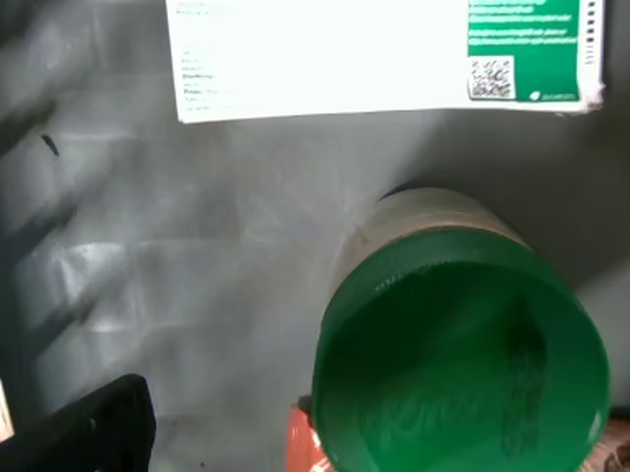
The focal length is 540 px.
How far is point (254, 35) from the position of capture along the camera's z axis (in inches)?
6.00

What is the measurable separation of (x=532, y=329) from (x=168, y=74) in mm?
144

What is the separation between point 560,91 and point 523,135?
0.096ft

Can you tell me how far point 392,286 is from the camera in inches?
3.74

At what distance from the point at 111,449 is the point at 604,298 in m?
0.170

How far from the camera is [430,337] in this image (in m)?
0.096

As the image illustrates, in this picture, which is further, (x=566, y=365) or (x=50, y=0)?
(x=50, y=0)

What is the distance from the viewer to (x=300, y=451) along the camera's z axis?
0.206 meters

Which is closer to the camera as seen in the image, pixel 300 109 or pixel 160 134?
pixel 300 109

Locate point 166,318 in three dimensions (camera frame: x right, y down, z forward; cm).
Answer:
(-5.4, 3.0, 20.8)

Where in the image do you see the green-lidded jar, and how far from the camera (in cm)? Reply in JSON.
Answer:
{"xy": [461, 369], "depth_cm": 9.7}

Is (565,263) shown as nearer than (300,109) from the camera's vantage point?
No

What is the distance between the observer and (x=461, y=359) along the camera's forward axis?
3.80 inches

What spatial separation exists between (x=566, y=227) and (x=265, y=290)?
0.368ft

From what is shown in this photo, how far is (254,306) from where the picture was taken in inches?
8.01

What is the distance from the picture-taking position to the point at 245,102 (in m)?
0.157

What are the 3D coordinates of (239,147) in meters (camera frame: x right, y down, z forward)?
(-0.025, -0.031, 0.188)

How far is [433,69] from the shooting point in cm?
15.1
